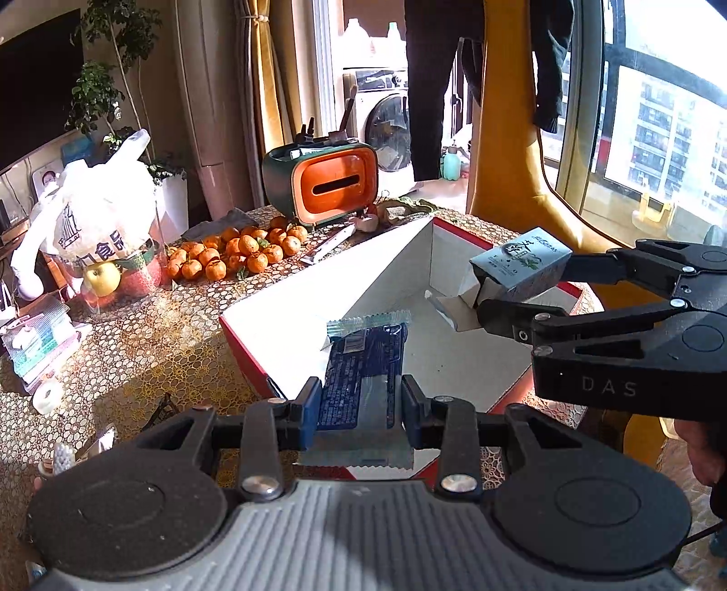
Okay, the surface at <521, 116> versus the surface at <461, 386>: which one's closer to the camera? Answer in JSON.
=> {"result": "surface at <461, 386>"}
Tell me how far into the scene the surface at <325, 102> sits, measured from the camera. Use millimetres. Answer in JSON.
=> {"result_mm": 1400}
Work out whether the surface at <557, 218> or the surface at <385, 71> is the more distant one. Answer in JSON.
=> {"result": "surface at <385, 71>"}
